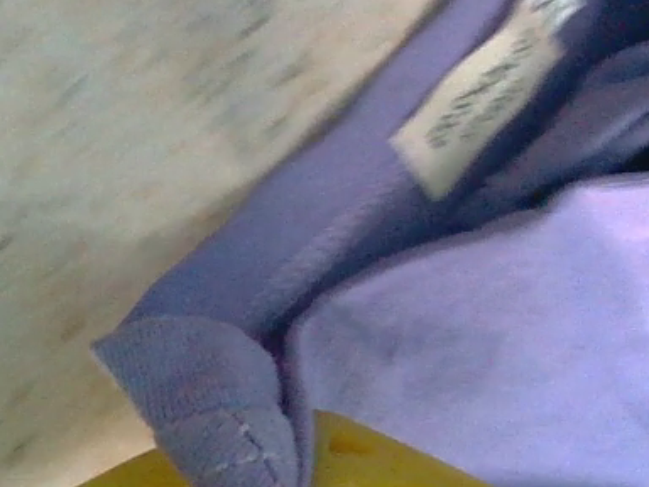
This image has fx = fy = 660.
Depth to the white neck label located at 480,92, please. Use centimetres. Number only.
11.9
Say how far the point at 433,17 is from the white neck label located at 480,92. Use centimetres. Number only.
1.6
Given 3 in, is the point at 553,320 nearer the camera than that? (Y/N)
N
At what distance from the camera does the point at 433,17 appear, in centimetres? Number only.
11.4
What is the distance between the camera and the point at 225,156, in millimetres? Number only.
98
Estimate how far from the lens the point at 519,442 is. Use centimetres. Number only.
13.8
